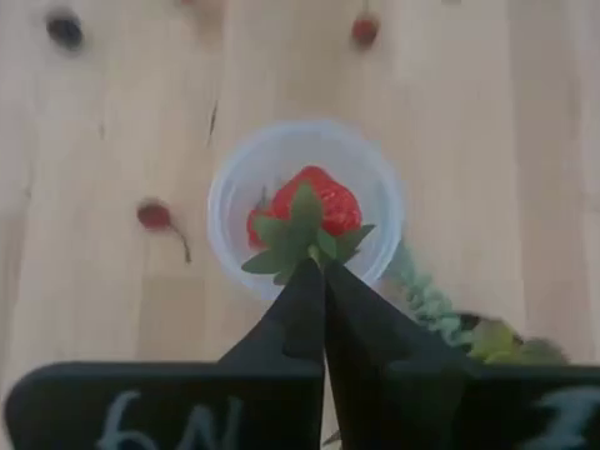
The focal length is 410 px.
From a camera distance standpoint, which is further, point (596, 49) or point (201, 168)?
point (596, 49)

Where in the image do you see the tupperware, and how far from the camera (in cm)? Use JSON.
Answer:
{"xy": [235, 165], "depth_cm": 23.0}

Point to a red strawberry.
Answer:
[314,204]

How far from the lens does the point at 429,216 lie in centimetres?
30.9

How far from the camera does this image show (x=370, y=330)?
0.07 m

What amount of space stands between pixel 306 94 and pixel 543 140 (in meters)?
0.19

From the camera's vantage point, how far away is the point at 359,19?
0.32 metres

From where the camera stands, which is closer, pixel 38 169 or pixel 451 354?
pixel 451 354

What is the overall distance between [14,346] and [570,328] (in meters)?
0.40

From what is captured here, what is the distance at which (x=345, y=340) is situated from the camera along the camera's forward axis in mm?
78

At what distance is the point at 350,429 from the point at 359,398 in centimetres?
1.0

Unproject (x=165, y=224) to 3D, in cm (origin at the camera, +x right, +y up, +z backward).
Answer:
(-10.0, 0.0, -29.3)

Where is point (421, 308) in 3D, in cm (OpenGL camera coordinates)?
(7.1, -4.9, -24.1)

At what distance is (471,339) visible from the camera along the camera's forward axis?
225 millimetres

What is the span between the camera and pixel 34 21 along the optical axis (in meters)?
0.32

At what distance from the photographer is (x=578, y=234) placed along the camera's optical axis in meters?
0.31

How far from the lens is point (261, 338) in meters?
0.07

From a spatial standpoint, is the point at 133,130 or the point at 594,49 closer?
the point at 133,130

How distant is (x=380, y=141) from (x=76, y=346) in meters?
0.27
